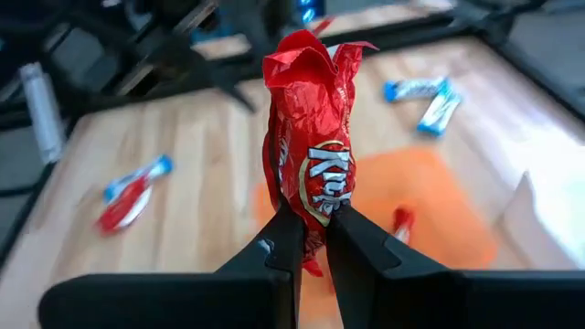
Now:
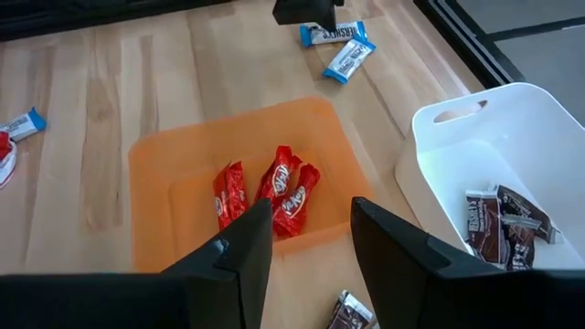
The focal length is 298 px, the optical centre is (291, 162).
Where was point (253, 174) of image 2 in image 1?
hidden
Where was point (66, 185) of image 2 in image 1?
[187, 220]
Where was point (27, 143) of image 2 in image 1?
[156, 185]
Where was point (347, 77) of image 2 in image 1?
[442, 129]
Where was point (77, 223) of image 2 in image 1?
[196, 253]
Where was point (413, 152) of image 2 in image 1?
[532, 198]
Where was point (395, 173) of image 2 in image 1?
[504, 222]
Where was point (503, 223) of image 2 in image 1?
out of view
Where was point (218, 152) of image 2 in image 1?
hidden
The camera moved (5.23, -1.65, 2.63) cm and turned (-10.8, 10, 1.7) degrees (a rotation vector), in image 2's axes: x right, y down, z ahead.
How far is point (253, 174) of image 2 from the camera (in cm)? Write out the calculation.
Match in image 1: hidden, so can't triangulate
Depth by eye ≈ 31.2 cm
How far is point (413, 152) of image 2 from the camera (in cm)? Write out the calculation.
Match in image 1: (532, 198)
Lens distortion: small
Without the rotation = (532, 198) rotated by (10.8, -10, -1.7) degrees = (456, 135)
Disparity in x = 456 - 413 = 43 px
Pixels from centre = 456 - 291 = 165 px
Depth = (focal length · move right - pixels from centre · move ahead) / disparity = (298 · 5.23 - 165 · 2.63) / 43 = (1558.54 - 433.95) / 43 = 1124.59 / 43 = 26.2 cm
